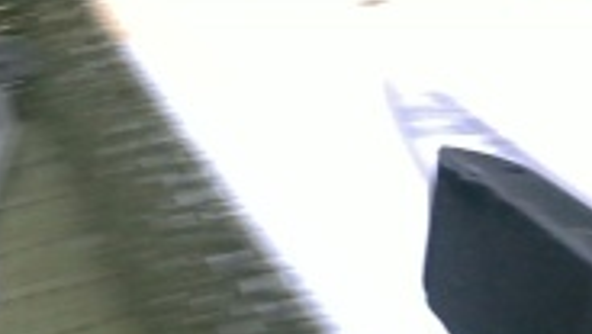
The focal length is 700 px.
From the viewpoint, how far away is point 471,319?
9.9 cm

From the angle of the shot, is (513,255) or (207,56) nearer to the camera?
(513,255)

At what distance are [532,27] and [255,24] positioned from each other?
24.3 centimetres

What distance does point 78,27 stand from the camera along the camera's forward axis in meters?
0.29

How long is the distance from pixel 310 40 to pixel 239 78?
0.08 metres

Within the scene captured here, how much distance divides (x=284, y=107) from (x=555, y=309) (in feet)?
1.26

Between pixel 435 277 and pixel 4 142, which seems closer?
pixel 435 277

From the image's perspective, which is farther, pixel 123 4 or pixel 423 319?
pixel 123 4

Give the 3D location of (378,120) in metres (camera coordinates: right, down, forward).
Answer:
(0.051, -0.031, 0.479)

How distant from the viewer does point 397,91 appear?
511 millimetres

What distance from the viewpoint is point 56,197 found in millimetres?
342

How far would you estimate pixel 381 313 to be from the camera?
35.8cm

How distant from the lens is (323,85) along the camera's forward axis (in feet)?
1.62

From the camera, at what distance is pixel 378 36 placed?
0.56 meters

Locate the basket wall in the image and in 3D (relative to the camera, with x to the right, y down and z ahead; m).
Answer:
(149,178), at (-0.055, 0.004, 0.255)

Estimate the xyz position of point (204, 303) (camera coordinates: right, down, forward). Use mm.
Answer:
(-31, 46, 236)

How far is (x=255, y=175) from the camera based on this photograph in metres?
0.41
